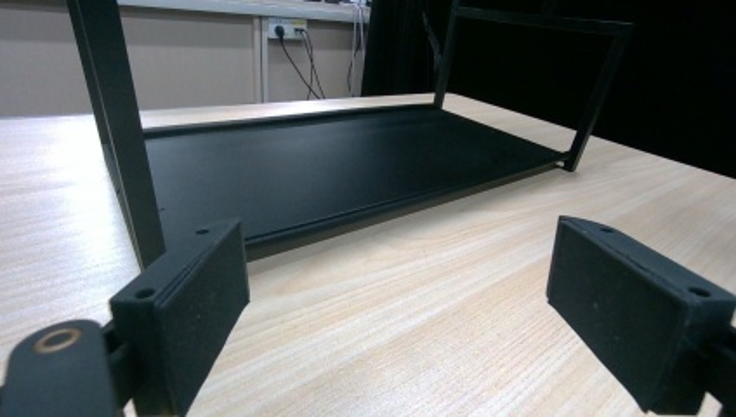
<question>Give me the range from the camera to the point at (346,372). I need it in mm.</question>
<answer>I'd estimate 154 millimeters.</answer>
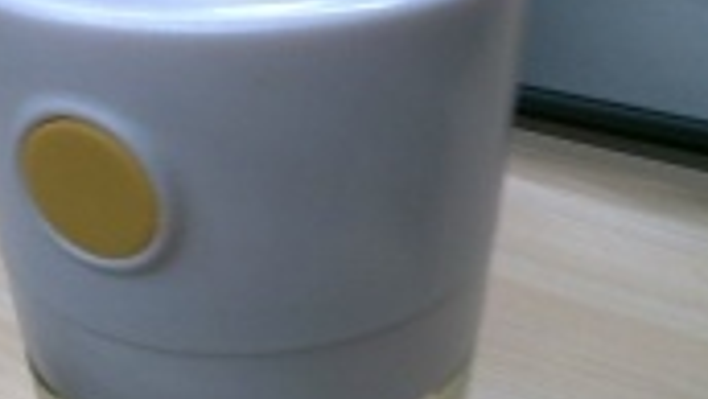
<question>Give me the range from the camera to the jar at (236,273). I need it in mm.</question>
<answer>I'd estimate 92 millimeters.</answer>
